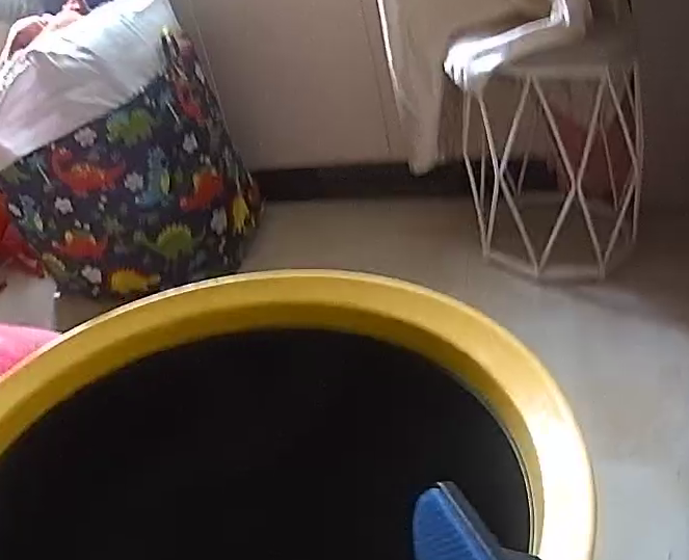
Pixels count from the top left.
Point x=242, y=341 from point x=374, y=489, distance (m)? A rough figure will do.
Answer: 0.11
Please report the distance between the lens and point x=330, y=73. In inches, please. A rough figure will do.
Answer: 54
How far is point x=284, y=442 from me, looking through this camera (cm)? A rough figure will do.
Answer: 33
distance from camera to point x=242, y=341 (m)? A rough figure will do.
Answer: 0.32
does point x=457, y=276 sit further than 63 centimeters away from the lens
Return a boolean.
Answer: True
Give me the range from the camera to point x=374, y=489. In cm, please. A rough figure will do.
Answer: 33
